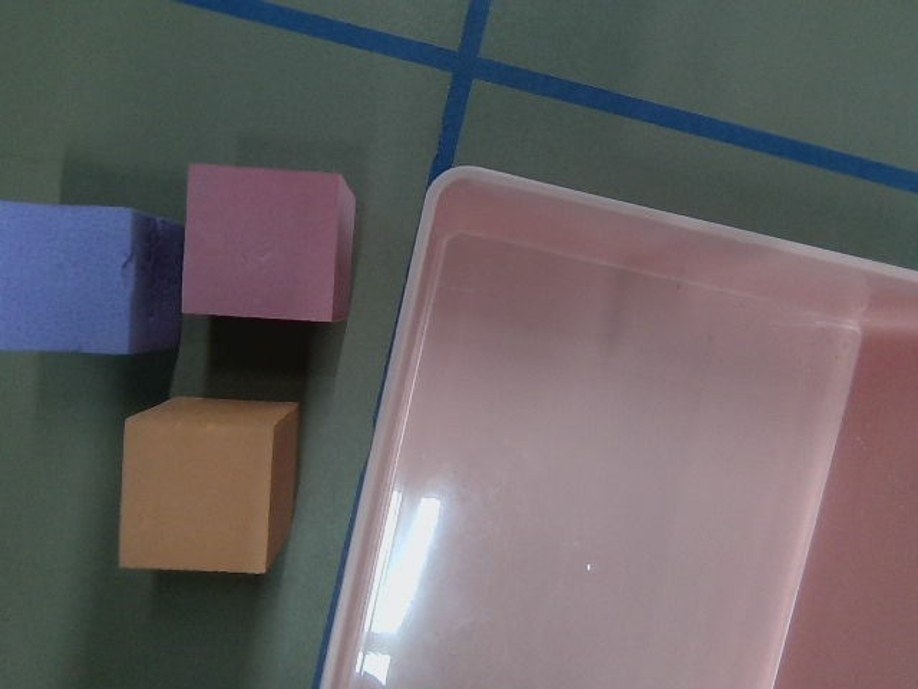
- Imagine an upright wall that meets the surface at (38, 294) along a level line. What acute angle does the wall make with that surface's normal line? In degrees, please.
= 1
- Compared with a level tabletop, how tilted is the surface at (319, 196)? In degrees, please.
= 4
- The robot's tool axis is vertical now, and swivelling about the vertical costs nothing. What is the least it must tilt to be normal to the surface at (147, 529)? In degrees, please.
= 2
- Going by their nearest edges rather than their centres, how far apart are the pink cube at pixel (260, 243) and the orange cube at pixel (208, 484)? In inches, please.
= 1.7
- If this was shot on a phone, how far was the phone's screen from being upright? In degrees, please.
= 84
